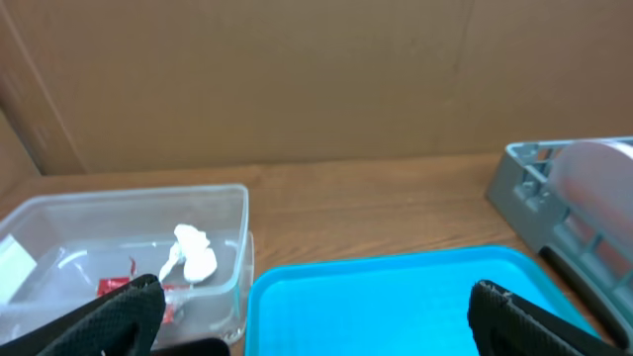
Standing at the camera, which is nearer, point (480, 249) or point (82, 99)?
point (480, 249)

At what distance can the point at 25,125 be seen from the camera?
629 mm

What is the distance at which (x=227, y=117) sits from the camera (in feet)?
2.147

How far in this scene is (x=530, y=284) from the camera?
1.481 ft

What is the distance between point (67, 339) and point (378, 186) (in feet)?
2.003

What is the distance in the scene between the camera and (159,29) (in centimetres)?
55.1

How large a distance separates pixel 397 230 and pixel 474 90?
0.352 meters

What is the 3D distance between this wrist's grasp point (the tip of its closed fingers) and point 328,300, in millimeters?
361

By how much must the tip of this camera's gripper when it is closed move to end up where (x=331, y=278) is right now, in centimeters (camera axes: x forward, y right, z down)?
(36.6, 2.2, 10.9)

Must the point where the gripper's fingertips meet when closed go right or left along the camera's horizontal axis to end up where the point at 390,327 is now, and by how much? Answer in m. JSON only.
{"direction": "right", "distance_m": 0.092}

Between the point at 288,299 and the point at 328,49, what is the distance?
43.6 cm

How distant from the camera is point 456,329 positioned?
1.303 ft

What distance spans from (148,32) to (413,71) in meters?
0.490

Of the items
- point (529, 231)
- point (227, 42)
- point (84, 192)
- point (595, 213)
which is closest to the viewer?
point (595, 213)

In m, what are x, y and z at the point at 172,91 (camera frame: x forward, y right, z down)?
(0.615, -0.279, -0.168)

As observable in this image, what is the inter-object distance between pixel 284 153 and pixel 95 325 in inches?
25.61

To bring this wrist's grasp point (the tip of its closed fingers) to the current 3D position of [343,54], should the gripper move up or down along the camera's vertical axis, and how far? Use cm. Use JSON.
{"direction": "up", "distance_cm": 26.6}

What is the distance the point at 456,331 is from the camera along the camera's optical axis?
39.5 centimetres

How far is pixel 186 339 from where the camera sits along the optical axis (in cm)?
37.6

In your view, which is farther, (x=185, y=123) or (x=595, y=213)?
(x=185, y=123)

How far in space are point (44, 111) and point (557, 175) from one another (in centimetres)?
90.3

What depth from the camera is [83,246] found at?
0.495 meters

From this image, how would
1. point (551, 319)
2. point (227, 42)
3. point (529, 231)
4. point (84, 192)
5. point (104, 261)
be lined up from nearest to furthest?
point (551, 319)
point (104, 261)
point (529, 231)
point (227, 42)
point (84, 192)

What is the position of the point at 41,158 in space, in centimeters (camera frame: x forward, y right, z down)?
(67.7, -58.8, -4.3)

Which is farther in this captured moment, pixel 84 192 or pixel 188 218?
pixel 84 192

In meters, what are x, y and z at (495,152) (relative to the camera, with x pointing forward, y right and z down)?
(0.753, 0.419, -0.062)

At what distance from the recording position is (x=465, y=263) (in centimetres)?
48.3
